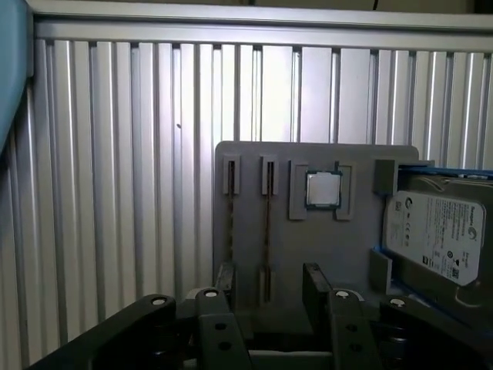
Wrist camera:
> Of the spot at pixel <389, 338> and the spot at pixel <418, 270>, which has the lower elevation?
The spot at pixel <418, 270>
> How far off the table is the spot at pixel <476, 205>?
Roughly 121 millimetres
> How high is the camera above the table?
Roughly 308 millimetres
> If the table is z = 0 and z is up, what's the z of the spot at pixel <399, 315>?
Roughly 213 millimetres
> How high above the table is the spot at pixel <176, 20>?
Roughly 0 millimetres
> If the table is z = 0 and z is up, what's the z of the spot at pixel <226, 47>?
Roughly 0 millimetres
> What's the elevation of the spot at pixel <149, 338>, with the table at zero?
Roughly 214 millimetres
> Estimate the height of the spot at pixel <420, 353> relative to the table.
Roughly 220 millimetres
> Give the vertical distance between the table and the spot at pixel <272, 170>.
Roughly 26 millimetres
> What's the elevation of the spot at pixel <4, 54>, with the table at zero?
Roughly 32 millimetres
